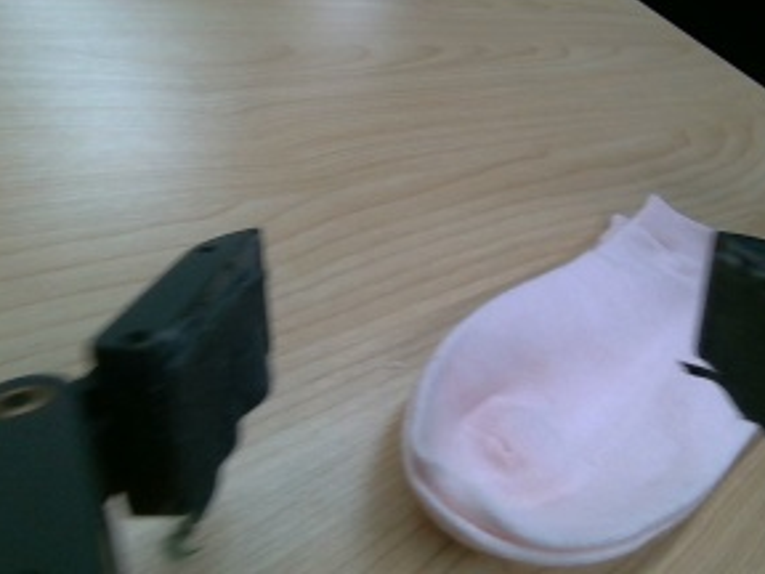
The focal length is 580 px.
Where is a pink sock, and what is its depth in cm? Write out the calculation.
Pixel: (575, 445)
Opposite edges: (516, 291), (672, 525)
Apparent size = sqrt((672 - 516)^2 + (525 - 291)^2) = 281 px
Real size: about 7.3 cm
Depth = focal length * real size / apparent size = 580 * 7.3 / 281 = 15.1 cm
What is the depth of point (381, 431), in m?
0.145
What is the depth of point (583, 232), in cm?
24.1
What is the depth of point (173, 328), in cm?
6.7
